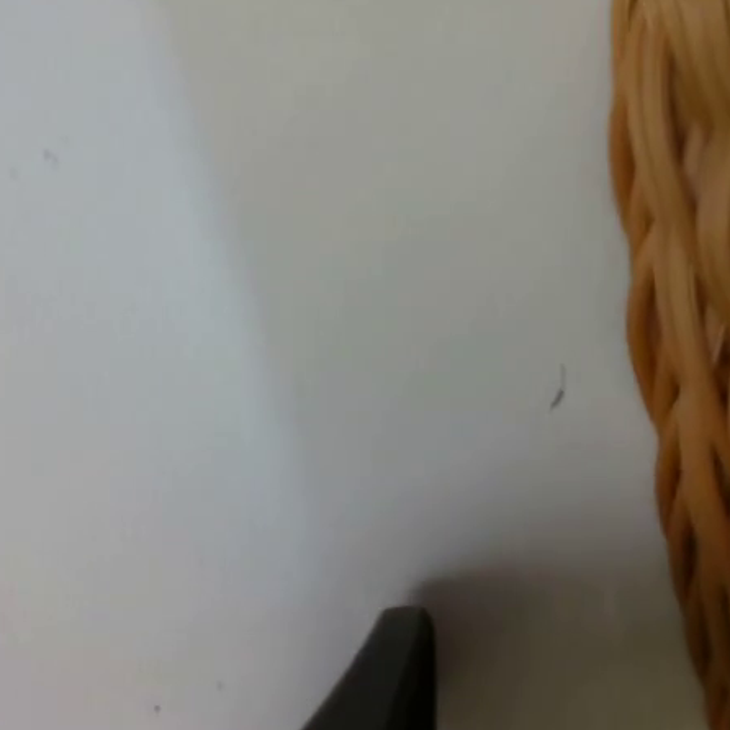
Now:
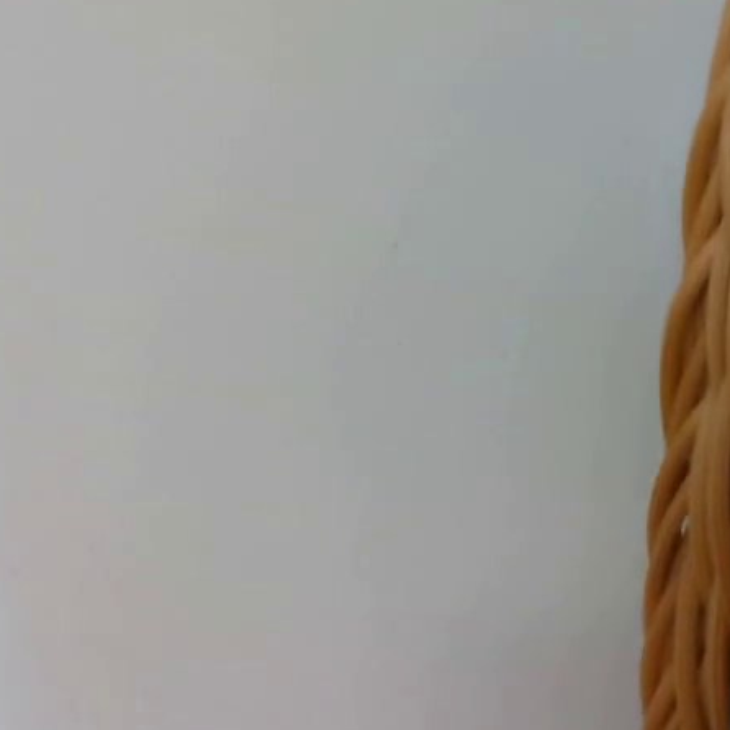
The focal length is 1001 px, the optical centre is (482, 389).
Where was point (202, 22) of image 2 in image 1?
out of view
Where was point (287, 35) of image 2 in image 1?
out of view
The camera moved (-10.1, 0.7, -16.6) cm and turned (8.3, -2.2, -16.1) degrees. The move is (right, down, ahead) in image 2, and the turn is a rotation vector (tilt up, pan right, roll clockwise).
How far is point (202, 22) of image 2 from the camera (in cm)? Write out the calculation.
In image 1: out of view, so can't triangulate
Depth by eye ~ 19.8 cm
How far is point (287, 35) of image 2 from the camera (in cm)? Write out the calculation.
In image 1: out of view, so can't triangulate
Depth by eye ~ 20.6 cm
